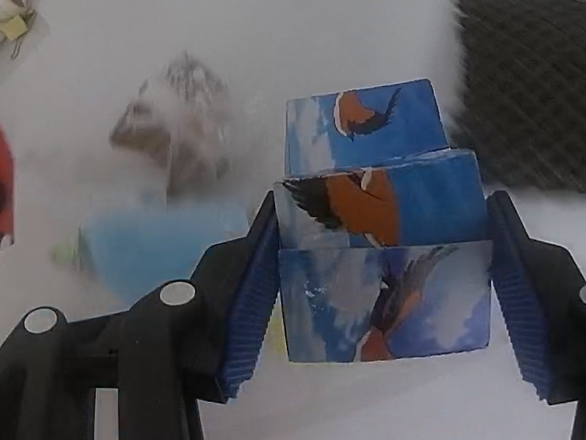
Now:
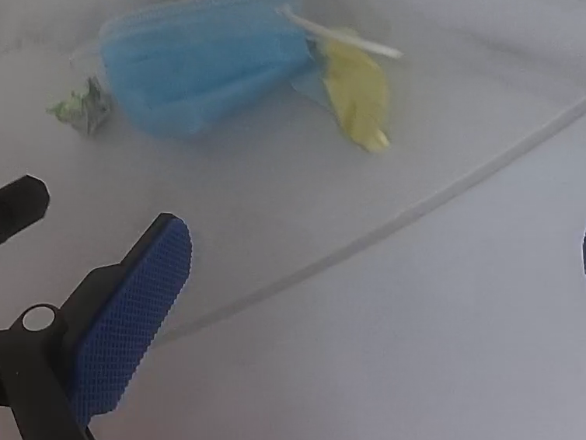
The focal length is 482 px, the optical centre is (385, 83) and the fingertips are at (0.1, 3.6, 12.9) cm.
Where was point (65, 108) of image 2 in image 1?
[60, 253]
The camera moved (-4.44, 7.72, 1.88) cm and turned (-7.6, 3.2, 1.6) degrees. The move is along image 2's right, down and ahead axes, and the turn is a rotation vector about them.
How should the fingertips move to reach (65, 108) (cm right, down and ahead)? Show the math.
Same point in image 1: (60, 253)
Lens distortion: too large to triangulate
Estimated depth ≈ 25.2 cm
Right of the camera ≈ -20.0 cm
Down from the camera ≈ 1.5 cm
Offset = (right, down, depth) − fingertips = (-20.0, 1.5, 25.2) − (0.1, 3.6, 12.9) = (-20.1, -2.1, 12.3) cm
Between the fingers? no
